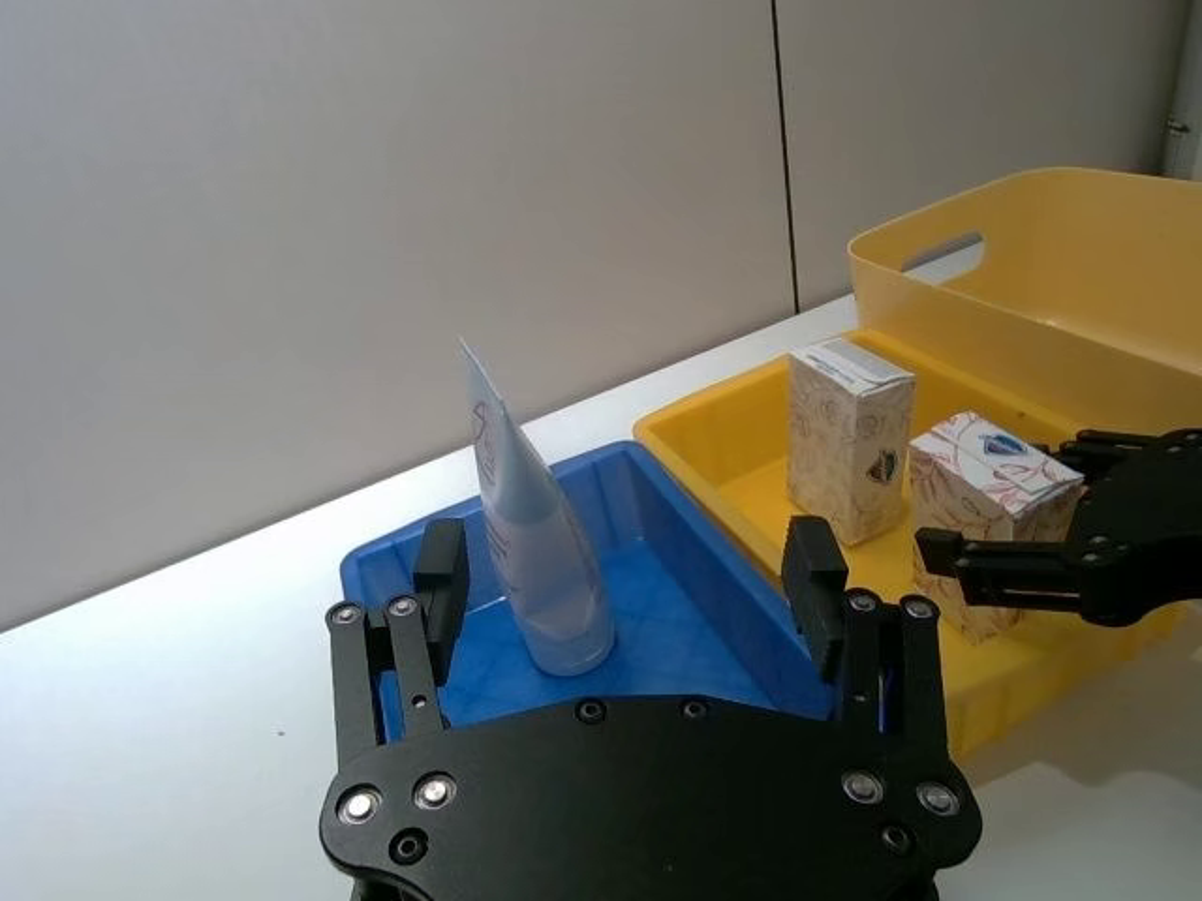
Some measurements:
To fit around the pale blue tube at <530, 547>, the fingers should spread 38 millimeters.
